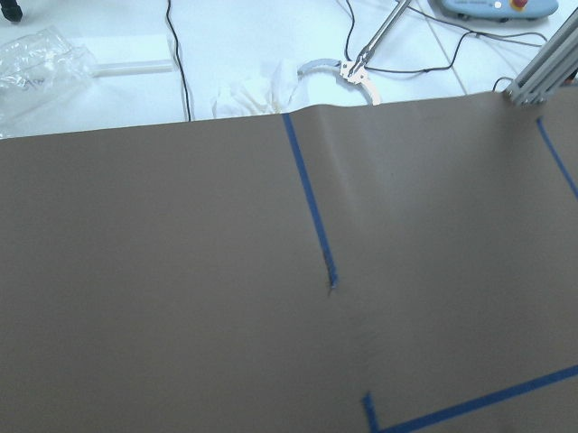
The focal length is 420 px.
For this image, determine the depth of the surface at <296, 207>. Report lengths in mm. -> 502 millimetres
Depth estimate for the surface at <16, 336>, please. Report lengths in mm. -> 393 millimetres
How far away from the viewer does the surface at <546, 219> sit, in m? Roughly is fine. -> 0.56 metres
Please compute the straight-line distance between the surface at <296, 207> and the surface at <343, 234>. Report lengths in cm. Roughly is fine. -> 6 centimetres
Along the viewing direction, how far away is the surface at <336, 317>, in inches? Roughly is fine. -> 18 inches
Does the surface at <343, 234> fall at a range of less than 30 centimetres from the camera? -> No
